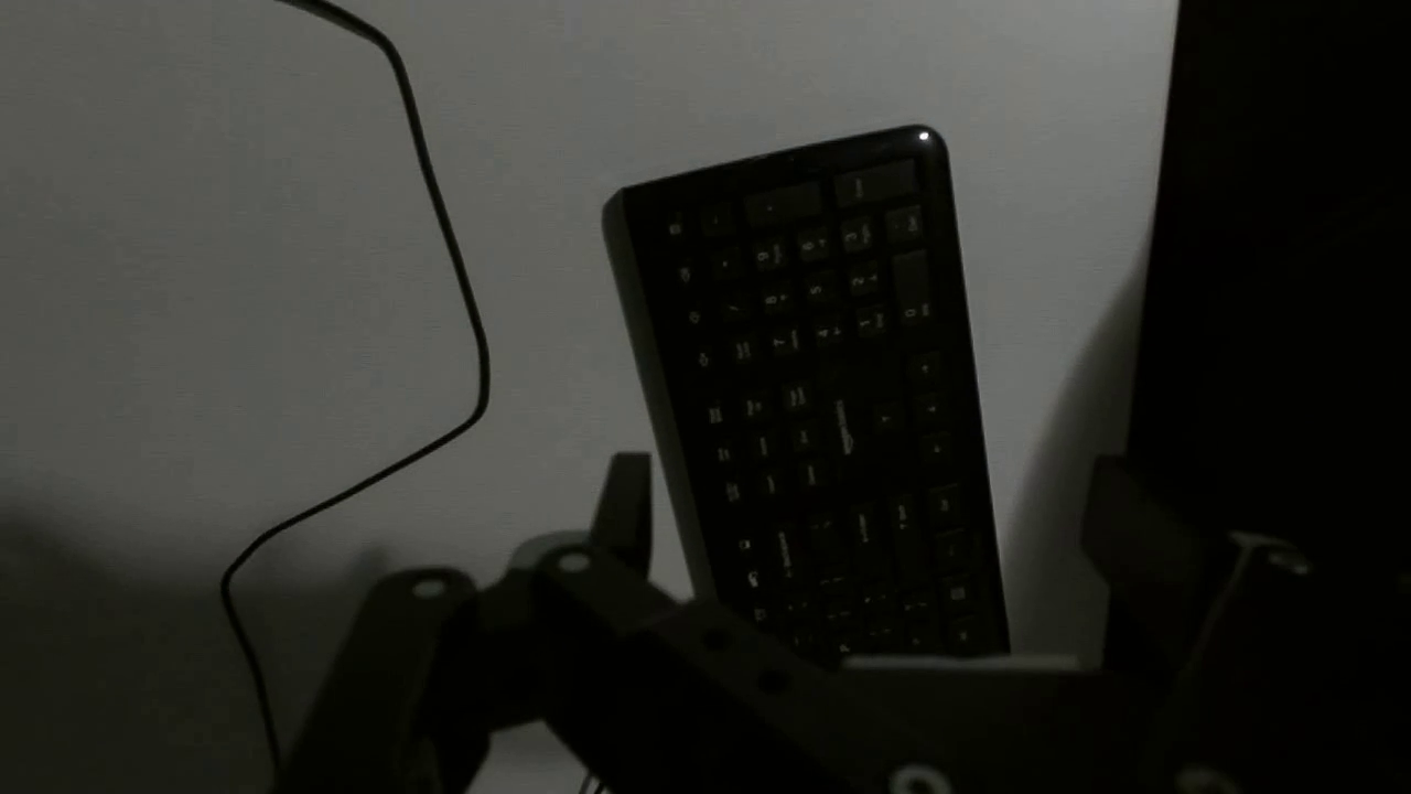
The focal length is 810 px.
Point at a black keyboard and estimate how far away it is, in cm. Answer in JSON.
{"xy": [786, 251], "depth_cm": 34.6}
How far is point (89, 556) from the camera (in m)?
0.42
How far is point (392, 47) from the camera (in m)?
0.34
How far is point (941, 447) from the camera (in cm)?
37.4
